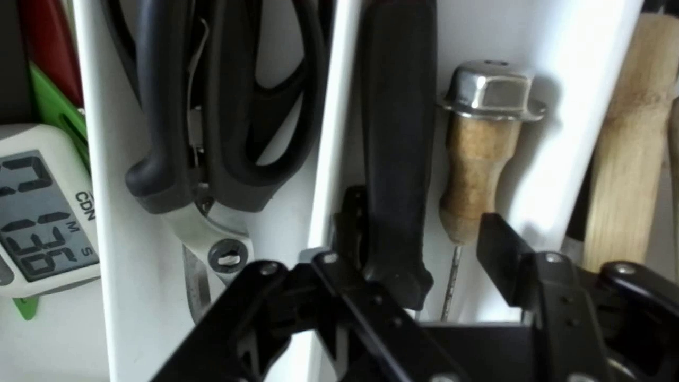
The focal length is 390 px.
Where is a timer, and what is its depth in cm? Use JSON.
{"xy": [45, 207], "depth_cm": 18.0}
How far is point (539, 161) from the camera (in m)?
0.16
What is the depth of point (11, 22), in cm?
16.2
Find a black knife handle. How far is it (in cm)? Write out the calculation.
Location: (400, 132)
Edges: (364, 155), (432, 155)
Span in pixels = 432 - 364 = 68 px
Actual span: about 2.7 cm
Distance from the camera = focal length * actual span / span in pixels = 390 * 2.7 / 68 = 15.5 cm
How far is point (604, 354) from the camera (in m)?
0.08
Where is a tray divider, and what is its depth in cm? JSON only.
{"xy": [333, 116], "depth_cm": 14.8}
